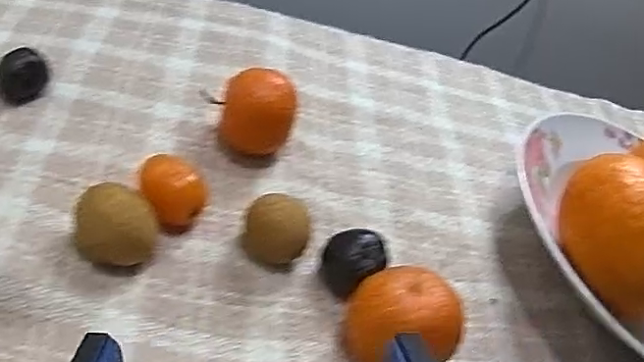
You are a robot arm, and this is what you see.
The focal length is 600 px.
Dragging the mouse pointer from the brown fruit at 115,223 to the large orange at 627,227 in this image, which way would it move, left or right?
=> right
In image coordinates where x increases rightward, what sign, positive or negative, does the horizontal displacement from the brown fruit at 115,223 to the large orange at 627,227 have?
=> positive
